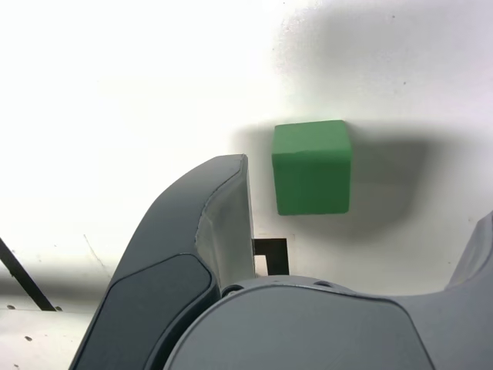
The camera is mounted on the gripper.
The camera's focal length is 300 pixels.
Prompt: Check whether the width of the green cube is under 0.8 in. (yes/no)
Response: No

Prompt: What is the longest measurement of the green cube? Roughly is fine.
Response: 2 in

